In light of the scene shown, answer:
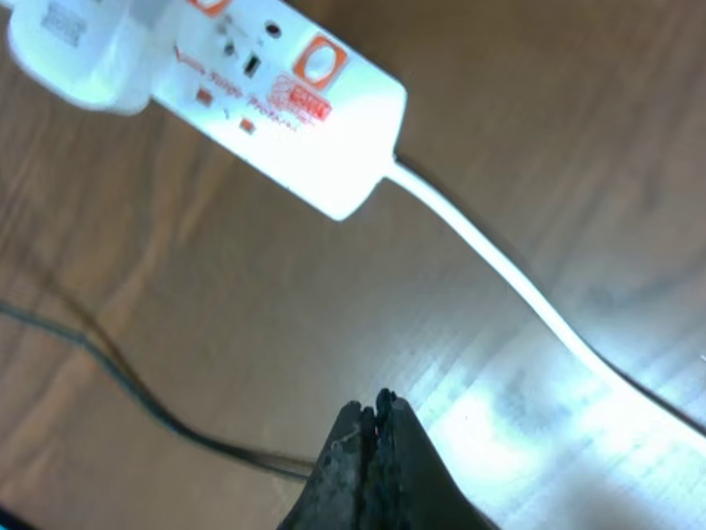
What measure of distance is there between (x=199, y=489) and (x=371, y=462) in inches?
9.56

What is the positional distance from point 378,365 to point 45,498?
0.213 metres

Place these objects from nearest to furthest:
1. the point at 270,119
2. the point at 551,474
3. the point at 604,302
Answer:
the point at 270,119 → the point at 604,302 → the point at 551,474

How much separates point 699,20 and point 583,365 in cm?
16.6

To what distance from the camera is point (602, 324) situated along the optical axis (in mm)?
236

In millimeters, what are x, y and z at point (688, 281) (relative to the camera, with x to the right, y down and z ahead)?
(164, 8, 229)

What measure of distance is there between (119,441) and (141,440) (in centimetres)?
1.3

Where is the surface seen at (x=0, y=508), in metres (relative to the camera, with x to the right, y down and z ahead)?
(-0.208, 0.144, 0.286)

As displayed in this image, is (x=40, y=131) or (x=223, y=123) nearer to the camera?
(x=223, y=123)

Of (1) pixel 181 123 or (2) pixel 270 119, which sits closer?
(2) pixel 270 119

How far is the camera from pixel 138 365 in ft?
0.857

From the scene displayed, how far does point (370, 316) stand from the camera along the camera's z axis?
246mm

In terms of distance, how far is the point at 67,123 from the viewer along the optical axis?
0.783 ft

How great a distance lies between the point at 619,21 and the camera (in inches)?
8.23

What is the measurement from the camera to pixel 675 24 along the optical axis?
20.7 centimetres

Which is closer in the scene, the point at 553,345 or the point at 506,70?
the point at 506,70

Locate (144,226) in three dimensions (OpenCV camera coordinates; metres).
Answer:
(-0.106, -0.020, 0.246)

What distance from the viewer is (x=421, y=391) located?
0.824 feet

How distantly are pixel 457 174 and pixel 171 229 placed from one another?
0.475 feet

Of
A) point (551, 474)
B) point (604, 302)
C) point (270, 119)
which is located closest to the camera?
point (270, 119)

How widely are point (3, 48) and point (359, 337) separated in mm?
224

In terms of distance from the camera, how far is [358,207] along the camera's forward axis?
23.5cm

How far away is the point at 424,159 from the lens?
22.7 cm
